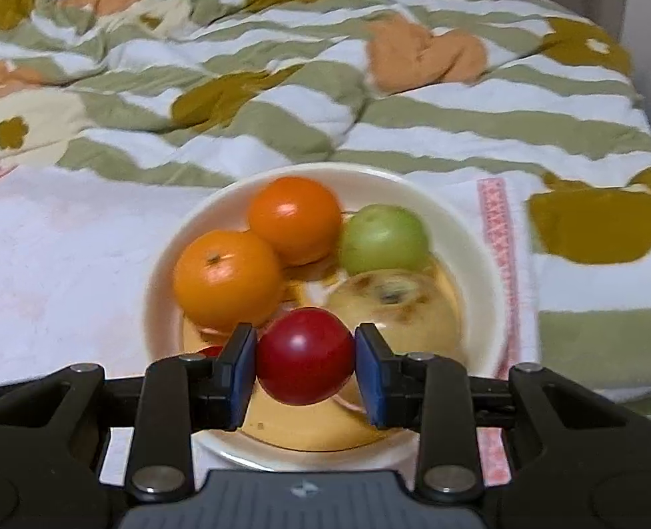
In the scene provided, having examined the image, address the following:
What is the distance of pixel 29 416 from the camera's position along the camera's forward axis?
7.6 cm

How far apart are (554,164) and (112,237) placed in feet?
1.831

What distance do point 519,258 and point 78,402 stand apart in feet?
0.936

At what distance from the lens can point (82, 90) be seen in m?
0.745

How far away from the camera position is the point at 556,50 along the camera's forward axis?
2.642 feet

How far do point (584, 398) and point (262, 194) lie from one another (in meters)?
0.243

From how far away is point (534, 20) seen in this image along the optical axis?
86.5cm

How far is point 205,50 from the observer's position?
854 mm

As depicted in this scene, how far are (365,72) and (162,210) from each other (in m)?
0.493

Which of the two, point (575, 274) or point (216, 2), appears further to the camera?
point (216, 2)

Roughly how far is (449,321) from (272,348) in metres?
0.107

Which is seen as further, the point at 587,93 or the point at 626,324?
the point at 587,93

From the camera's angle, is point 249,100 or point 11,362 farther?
point 249,100

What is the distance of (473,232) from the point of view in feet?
0.926

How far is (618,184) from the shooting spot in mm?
578

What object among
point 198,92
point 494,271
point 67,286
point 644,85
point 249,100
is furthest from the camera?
point 644,85

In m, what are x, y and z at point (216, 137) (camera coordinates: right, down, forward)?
(-0.146, -0.171, 0.646)

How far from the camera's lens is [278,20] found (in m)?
0.923

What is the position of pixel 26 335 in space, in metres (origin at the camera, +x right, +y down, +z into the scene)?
(-0.196, 0.051, 0.286)

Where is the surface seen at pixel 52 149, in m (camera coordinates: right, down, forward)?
(-0.444, -0.180, 0.710)

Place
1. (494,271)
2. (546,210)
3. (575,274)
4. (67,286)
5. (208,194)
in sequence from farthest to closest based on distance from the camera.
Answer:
(546,210), (575,274), (208,194), (67,286), (494,271)

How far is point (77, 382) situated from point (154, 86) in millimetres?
793

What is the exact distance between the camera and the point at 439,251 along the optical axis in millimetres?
300
